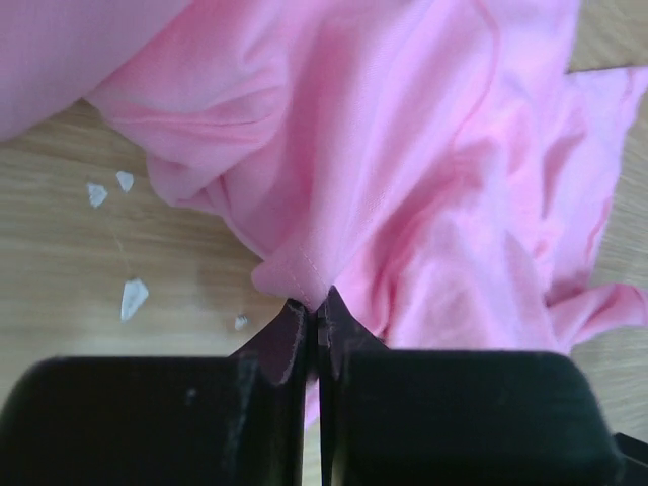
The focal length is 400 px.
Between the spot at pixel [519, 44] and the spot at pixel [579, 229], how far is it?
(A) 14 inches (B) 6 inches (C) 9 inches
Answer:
B
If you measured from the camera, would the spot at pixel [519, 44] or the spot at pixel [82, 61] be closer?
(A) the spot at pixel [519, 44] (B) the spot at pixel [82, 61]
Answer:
B
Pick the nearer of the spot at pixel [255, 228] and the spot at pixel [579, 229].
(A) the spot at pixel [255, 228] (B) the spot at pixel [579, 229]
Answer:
A
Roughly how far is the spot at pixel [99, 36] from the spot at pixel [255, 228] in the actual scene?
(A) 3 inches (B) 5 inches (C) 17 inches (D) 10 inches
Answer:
A
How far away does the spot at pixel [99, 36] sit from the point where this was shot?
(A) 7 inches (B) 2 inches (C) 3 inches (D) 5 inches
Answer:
D
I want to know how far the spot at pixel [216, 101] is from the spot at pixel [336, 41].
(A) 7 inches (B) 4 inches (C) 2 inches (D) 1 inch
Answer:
C
